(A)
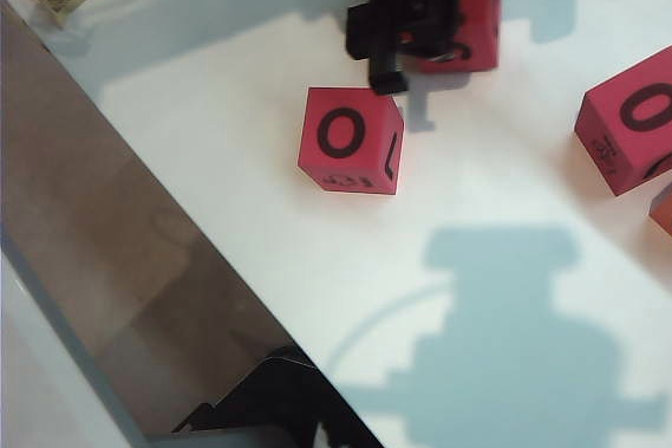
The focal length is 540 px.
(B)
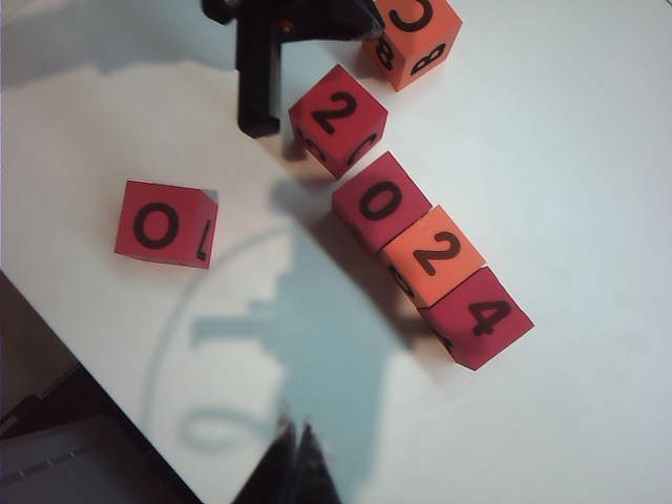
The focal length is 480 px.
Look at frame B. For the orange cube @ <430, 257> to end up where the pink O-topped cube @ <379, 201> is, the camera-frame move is 3.4 cm left, 3.8 cm up and 0.4 cm forward.
